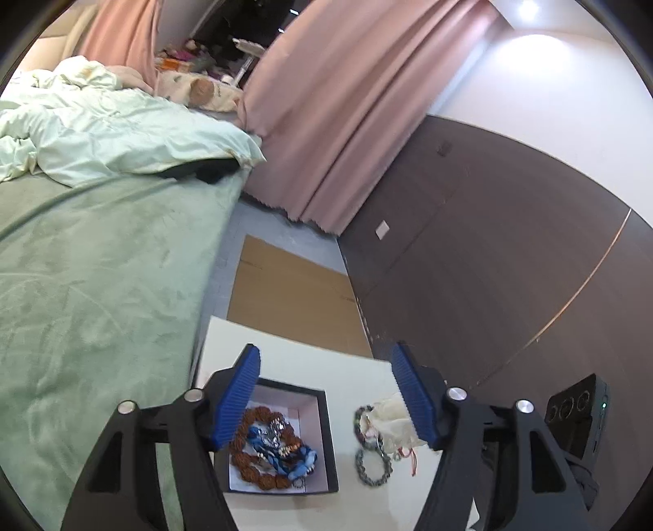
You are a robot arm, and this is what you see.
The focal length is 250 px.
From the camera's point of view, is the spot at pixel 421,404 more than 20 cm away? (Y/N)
N.
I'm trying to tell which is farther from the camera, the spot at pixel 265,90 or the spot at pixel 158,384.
spot at pixel 265,90
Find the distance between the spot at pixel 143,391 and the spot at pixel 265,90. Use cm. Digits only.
143.6
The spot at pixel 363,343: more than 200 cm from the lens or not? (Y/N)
N.
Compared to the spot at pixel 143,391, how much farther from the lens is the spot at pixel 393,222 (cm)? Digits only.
119.4
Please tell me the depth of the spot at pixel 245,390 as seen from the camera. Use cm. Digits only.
9.4
